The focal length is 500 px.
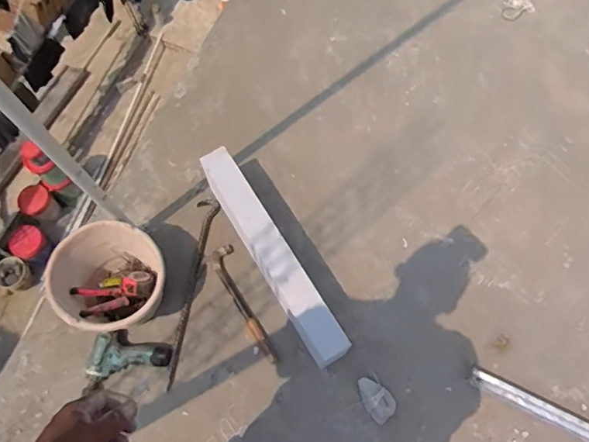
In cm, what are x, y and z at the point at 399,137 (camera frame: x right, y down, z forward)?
(32.8, -26.1, 156.6)

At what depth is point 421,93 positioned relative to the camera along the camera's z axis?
1626 millimetres

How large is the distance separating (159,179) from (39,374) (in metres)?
0.640

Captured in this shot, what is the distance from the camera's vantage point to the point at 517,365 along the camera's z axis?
4.269ft

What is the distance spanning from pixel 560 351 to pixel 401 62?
3.252 feet

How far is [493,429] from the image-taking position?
1.251 metres

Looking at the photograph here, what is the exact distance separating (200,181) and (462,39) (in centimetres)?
101.1

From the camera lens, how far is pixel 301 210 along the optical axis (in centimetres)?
146.7

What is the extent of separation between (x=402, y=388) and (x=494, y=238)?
507 millimetres

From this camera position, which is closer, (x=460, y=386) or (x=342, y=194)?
(x=460, y=386)

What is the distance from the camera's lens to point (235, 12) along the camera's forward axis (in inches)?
66.86

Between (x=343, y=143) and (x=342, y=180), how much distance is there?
12.9 centimetres

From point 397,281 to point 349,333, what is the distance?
0.199 metres

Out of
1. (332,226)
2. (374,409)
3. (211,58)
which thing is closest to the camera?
(374,409)

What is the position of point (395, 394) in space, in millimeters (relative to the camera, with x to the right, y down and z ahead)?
(255, 438, 1266)

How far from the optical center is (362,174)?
1520 mm

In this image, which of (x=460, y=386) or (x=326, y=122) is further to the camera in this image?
(x=326, y=122)

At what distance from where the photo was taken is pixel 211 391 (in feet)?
4.219

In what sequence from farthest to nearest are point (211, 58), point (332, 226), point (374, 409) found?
point (211, 58)
point (332, 226)
point (374, 409)

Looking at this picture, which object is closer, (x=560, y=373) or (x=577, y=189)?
(x=560, y=373)

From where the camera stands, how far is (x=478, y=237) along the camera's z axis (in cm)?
142.9

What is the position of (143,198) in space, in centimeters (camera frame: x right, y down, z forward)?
(-46.0, -6.8, 149.2)

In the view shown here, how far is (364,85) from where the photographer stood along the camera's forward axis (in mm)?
1635
